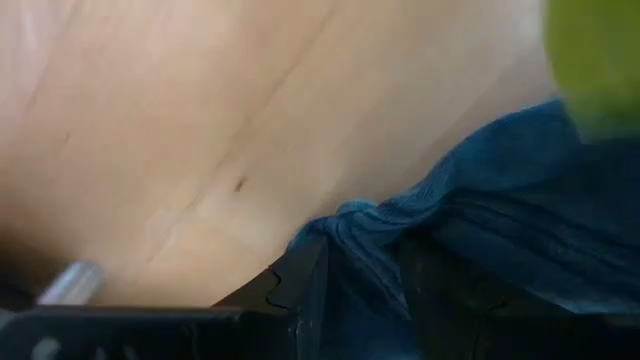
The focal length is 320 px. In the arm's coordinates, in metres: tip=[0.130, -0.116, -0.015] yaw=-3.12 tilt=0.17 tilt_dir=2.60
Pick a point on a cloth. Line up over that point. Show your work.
Cloth: pixel (365, 262)
Going straight down, the gripper lands at: (352, 239)
Error right in the image ≈ 0.002 m
Error up in the image ≈ -0.002 m
Image right, in the arm's axes = (cos(yaw), sin(yaw)) = (cos(-3.12), sin(-3.12)) = (-1.000, -0.022)
Image up, in the arm's axes = (-sin(yaw), cos(yaw)) = (0.022, -1.000)
Move = error right × image right + error up × image up = 0.002 × (-1.000, -0.022) + (-0.002) × (0.022, -1.000) = (-0.002, 0.002) m
Goal = tip + move = (0.130, -0.116) + (-0.002, 0.002) = (0.128, -0.114) m
Distance to move = √((-0.002)² + 0.002²) = 0.003 m
Already lined up (within 0.02 m)? 0.003 < 0.02, so yes
